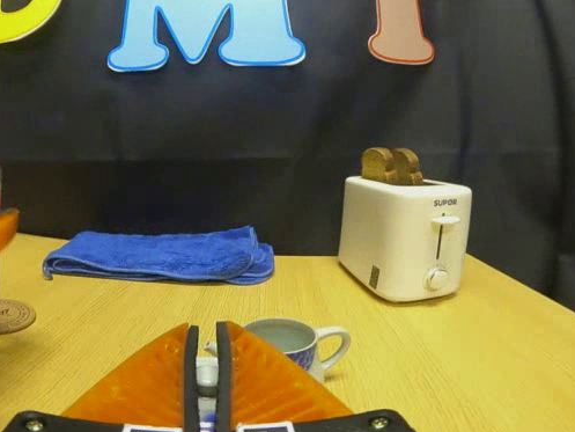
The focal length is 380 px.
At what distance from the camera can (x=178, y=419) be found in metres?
0.082

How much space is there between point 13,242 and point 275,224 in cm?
51.6

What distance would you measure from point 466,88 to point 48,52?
835 millimetres

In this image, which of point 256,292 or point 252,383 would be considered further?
point 256,292

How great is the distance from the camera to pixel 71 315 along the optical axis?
0.363 metres

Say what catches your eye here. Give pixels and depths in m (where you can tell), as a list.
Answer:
- white toaster (403,238): 0.443 m
- small white lid (207,374)
- folded blue cloth (156,256): 0.538 m
- wooden table (503,389)

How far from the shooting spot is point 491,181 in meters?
0.672

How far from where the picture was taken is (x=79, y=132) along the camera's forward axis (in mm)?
577

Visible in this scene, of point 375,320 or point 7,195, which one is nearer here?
point 375,320

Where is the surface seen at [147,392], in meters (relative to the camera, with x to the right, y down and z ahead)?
(-0.037, 0.061, 0.093)

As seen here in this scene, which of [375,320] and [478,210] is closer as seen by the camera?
[375,320]

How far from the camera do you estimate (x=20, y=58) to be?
1.698 feet

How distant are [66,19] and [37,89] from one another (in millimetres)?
171

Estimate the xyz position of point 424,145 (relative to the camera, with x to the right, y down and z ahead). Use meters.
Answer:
(0.266, -0.141, 0.665)

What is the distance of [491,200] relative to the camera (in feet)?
2.222

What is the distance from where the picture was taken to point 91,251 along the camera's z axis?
1.700ft

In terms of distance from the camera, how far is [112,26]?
53.6 cm

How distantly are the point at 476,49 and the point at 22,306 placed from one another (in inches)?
36.44
